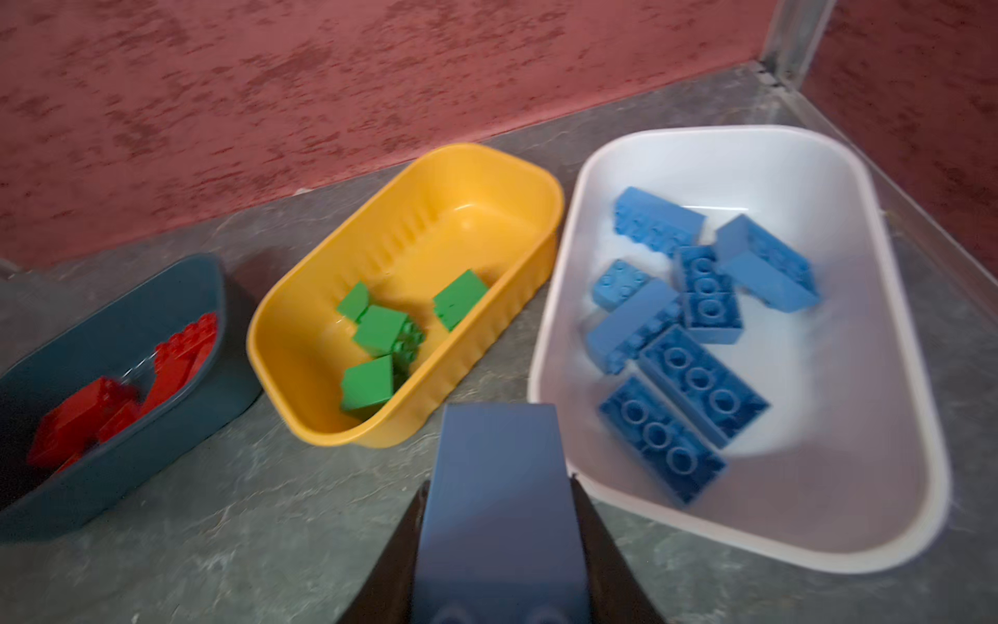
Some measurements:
Estimate how far the yellow tub at (469,211) lies from the white tub at (829,495) in the physical scene. Measure in inches. approximately 12.6 inches
Estimate how far the green brick at (465,291) lies from the blue brick at (667,445) in the physical scene. Measure in inches. approximately 6.4 inches
Quick check: width of the blue brick at (667,445)? Measure in inches. approximately 1.1 inches
